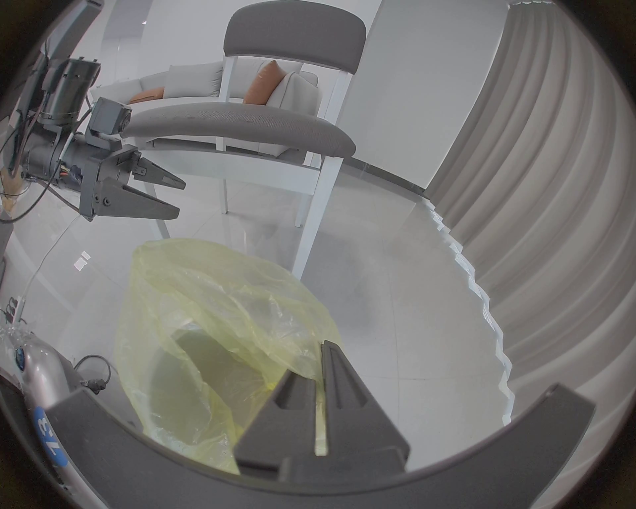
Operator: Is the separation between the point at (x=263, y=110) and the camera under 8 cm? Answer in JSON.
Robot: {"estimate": false}
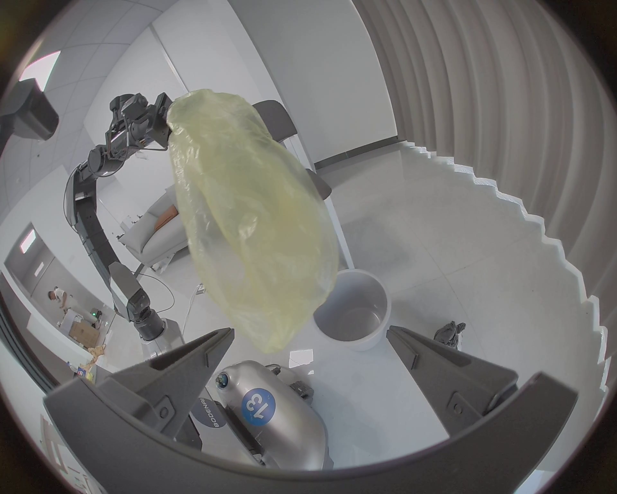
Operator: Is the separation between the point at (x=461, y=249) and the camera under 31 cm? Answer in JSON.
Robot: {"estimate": false}
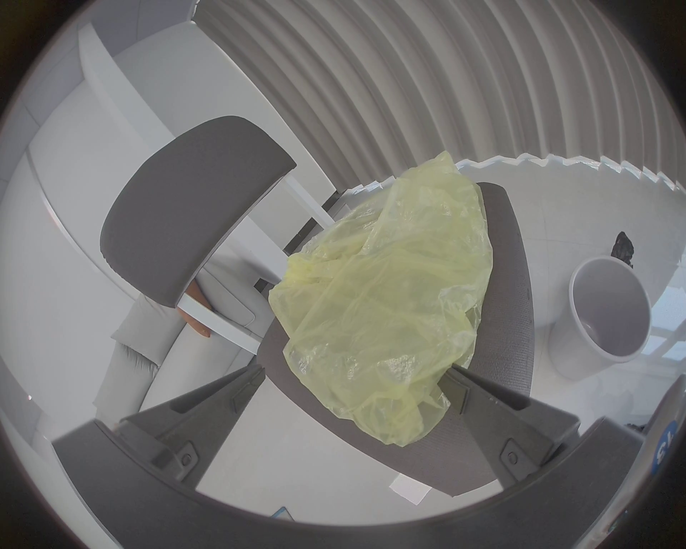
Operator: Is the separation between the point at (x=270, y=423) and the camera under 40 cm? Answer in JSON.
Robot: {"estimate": false}
